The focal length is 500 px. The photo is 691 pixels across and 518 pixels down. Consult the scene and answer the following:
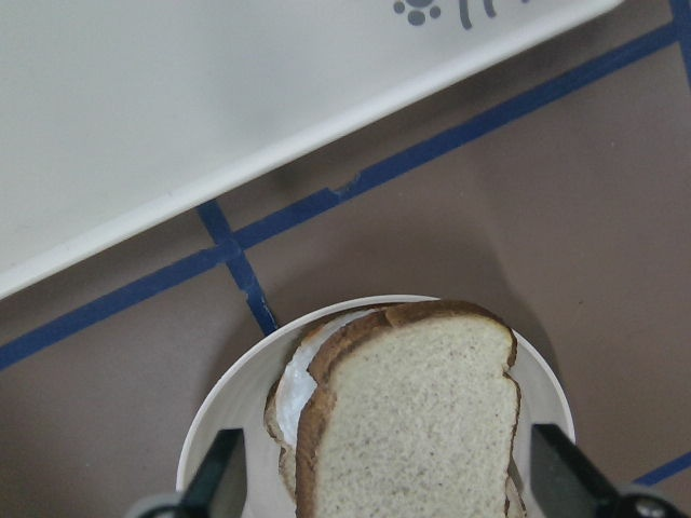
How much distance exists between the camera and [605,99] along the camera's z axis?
0.243 m

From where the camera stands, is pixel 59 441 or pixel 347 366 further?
pixel 59 441

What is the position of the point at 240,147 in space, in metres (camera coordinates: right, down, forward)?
(-0.048, -0.049, 0.222)

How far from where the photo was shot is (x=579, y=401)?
28.0cm

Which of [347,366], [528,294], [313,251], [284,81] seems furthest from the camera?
[528,294]

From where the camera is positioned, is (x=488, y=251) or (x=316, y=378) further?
(x=488, y=251)

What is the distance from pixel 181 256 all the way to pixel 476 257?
0.469ft

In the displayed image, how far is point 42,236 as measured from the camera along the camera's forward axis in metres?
0.220

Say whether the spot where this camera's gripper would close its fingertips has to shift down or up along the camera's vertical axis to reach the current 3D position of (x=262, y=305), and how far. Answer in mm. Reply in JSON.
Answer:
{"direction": "up", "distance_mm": 35}

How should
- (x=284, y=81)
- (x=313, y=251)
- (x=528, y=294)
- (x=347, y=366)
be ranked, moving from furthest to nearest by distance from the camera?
(x=528, y=294), (x=313, y=251), (x=284, y=81), (x=347, y=366)

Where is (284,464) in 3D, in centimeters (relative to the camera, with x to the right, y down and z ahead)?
(-3.1, 10.1, 24.6)

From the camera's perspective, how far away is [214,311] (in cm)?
24.0

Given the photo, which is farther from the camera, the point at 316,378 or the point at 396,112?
the point at 396,112

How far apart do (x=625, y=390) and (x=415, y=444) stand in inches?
5.76

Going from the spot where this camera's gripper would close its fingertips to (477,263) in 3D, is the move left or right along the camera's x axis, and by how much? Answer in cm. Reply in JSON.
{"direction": "right", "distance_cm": 5.4}

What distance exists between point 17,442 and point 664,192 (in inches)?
13.68

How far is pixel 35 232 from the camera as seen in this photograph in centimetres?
21.9

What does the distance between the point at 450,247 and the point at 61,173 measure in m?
0.181

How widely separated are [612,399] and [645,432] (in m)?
0.033

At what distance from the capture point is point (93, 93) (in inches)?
8.28

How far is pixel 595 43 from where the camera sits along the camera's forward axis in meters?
0.236

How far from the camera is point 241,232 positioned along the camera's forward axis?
0.767 feet

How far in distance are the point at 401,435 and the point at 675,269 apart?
17.9 cm

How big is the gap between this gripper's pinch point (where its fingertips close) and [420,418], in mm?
54

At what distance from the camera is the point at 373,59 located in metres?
0.222

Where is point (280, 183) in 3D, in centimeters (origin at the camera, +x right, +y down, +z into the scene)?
(-3.1, -3.5, 23.1)

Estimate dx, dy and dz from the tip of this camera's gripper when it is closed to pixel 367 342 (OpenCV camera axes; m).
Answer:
(-0.004, -0.025, 0.037)
